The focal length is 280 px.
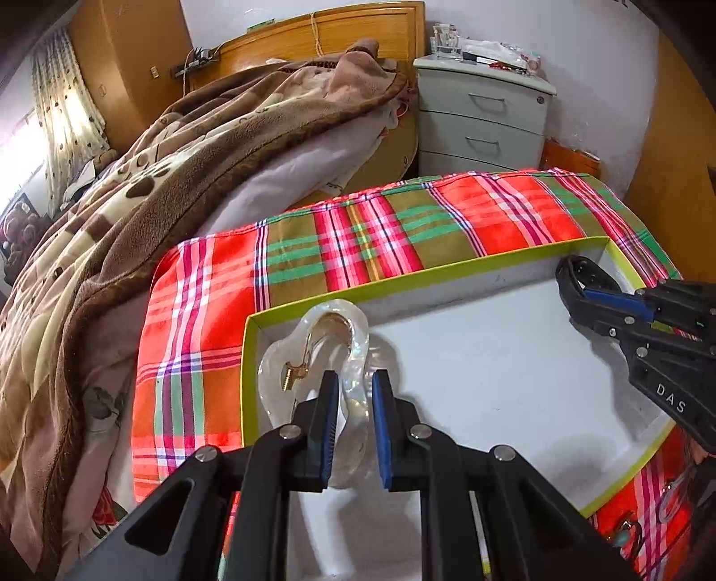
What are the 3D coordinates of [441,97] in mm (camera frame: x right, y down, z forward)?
(247, -589, 577)

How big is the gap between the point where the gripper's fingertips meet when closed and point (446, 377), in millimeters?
53

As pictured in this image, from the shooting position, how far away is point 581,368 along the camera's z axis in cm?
12.9

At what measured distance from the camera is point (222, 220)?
1.085 feet

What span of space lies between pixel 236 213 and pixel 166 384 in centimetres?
26.1

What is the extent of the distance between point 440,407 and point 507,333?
0.064 meters

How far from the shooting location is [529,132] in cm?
54.0

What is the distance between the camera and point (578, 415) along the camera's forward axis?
0.375ft

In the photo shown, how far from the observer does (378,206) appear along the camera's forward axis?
22.7 cm

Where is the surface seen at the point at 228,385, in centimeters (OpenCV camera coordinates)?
(-7.9, 4.9, 15.5)

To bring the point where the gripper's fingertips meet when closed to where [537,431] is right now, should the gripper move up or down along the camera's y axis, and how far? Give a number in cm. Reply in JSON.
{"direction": "down", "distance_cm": 3.4}

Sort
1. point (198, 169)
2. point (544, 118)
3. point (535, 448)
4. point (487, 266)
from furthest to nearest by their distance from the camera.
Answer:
point (544, 118) > point (198, 169) > point (487, 266) > point (535, 448)

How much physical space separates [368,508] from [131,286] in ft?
1.093

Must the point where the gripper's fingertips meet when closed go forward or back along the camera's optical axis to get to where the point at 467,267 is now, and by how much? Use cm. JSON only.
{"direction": "forward", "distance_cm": 2.0}

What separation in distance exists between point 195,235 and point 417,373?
1.078 feet

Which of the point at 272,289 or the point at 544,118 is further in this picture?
the point at 544,118

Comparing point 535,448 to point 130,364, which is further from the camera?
point 130,364

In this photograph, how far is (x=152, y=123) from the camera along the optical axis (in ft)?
3.367

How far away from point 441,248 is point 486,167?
72.6 centimetres

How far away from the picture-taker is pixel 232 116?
639 mm

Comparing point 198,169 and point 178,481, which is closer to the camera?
point 178,481

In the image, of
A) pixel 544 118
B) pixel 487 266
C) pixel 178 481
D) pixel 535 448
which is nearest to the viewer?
pixel 178 481

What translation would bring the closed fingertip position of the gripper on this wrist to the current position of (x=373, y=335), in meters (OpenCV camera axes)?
(0.012, -0.018, 0.033)

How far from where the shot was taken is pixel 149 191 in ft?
1.473

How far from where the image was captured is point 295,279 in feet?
0.634

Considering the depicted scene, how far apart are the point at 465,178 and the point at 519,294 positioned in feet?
0.444

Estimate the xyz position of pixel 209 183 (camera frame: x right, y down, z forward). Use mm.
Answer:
(-210, -181, 332)
